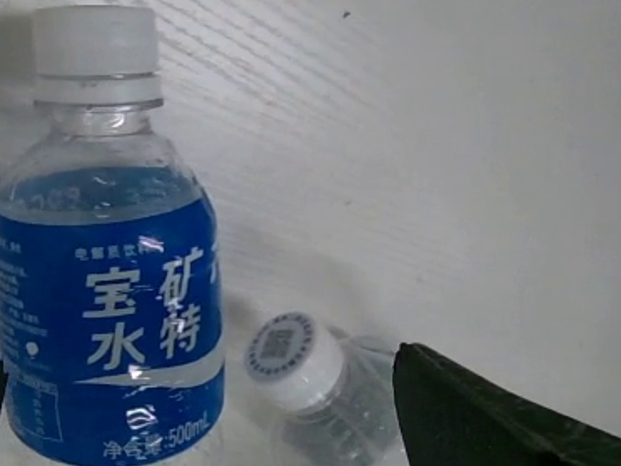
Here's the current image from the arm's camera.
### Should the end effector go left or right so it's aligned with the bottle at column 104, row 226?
left

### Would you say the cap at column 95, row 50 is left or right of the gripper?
left

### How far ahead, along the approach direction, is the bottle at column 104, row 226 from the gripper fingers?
~2.2 cm

